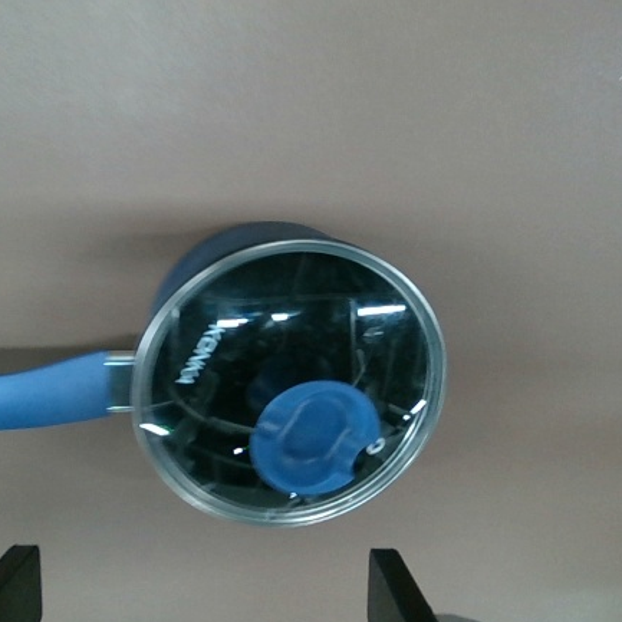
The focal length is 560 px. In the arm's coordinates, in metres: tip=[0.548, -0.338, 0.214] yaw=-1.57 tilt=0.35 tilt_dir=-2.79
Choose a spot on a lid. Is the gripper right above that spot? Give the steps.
Lid: at (286, 316)
Going straight down, the gripper lands at: (188, 366)
Error right in the image ≈ 0.051 m
Error up in the image ≈ 0.023 m
Image right, in the arm's axes = (cos(yaw), sin(yaw)) = (cos(-1.57), sin(-1.57)) = (0.001, -1.000)
Image up, in the arm's axes = (-sin(yaw), cos(yaw)) = (1.000, 0.001)
Move = error right * image right + error up * image up = 0.051 * (0.001, -1.000) + 0.023 * (1.000, 0.001) = (0.023, -0.051) m
Goal = tip + move = (0.548, -0.338) + (0.023, -0.051) = (0.571, -0.389) m
Length of the move = sqrt(0.023^2 + (-0.051)^2) = 0.056 m
Lined up (within 0.02 m)? 0.056 >= 0.02, so no
